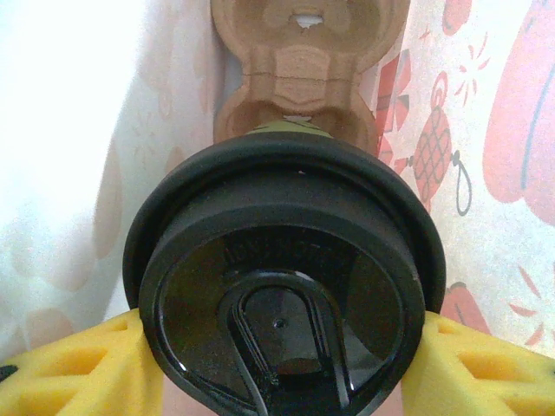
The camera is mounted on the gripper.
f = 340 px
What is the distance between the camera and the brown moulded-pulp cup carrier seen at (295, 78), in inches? 7.9 in.
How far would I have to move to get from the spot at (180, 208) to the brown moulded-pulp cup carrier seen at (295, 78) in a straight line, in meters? 0.144 m.
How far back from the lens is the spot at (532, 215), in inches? 3.2 in.
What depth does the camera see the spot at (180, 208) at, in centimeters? 8.4 cm.
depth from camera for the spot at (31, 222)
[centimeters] 7.1 cm.
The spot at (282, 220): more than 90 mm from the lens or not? No.
